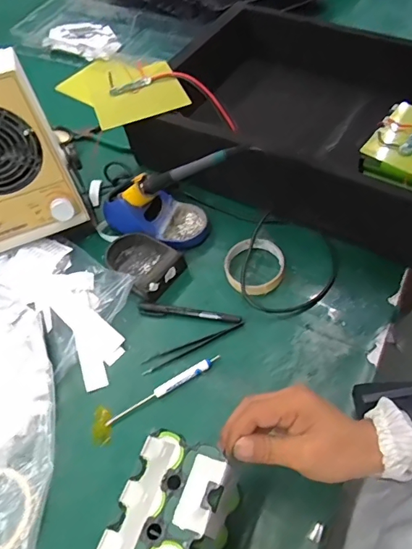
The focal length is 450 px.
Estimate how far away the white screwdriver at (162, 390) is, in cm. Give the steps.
Edges: (104, 424), (220, 356)
Actual size across the view ≈ 15.8 cm
Apparent size = sqrt((220 - 104)^2 + (424 - 356)^2) = 134 px
Depth = focal length * actual size / apparent size = 450 * 15.8 / 134 = 53.1 cm
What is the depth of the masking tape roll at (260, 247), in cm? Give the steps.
Edges: (223, 267), (285, 267)
Actual size across the view ≈ 8.6 cm
Apparent size = 285 - 223 = 62 px
Depth = focal length * actual size / apparent size = 450 * 8.6 / 62 = 62.4 cm
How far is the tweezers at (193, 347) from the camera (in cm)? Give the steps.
Edges: (142, 374), (244, 323)
Actual size across the view ≈ 14.4 cm
Apparent size = sqrt((244 - 142)^2 + (374 - 323)^2) = 114 px
Depth = focal length * actual size / apparent size = 450 * 14.4 / 114 = 56.8 cm
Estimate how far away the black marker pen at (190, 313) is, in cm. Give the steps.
Edges: (138, 307), (241, 319)
Actual size across the view ≈ 13.7 cm
Apparent size = sqrt((241 - 138)^2 + (319 - 307)^2) = 104 px
Depth = focal length * actual size / apparent size = 450 * 13.7 / 104 = 59.3 cm
